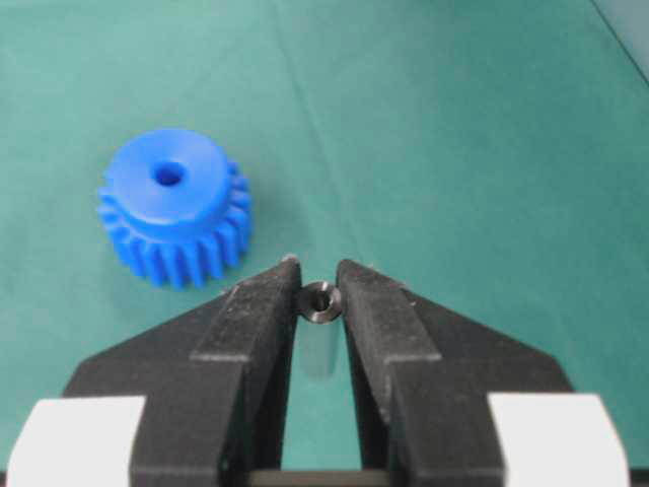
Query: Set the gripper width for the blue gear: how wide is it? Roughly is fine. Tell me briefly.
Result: Edge to edge, the blue gear spans 0.06m.
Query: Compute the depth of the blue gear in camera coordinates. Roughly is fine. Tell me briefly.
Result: In camera coordinates, the blue gear has a depth of 0.27m.
